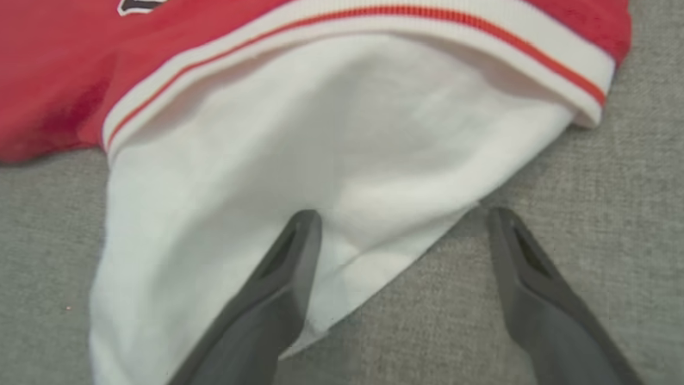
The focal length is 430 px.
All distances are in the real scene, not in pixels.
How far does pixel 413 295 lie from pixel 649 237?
0.170ft

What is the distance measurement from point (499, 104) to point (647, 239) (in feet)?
0.14

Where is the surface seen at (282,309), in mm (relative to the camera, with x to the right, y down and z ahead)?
(-11, 22, 80)

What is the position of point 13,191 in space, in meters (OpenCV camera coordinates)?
(-0.123, 0.000, 0.170)

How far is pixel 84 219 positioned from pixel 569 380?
0.487 ft

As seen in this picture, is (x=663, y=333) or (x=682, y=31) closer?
(x=663, y=333)

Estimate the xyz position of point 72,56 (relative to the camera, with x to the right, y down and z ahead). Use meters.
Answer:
(-0.109, -0.055, 0.181)

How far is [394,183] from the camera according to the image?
98 mm

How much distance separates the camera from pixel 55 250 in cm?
14.9

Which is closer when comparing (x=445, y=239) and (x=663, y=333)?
(x=663, y=333)

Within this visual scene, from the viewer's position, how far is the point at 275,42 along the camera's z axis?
91 mm

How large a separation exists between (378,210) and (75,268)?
0.10 meters

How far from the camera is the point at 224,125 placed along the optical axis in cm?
9.6

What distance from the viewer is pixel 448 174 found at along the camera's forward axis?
9.3 cm

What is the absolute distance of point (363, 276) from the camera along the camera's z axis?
0.10 m

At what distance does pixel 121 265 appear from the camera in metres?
0.10

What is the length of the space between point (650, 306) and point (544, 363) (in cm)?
2.8

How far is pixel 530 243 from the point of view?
0.09m

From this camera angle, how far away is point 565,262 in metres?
0.09

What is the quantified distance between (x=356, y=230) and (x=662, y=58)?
0.09 metres
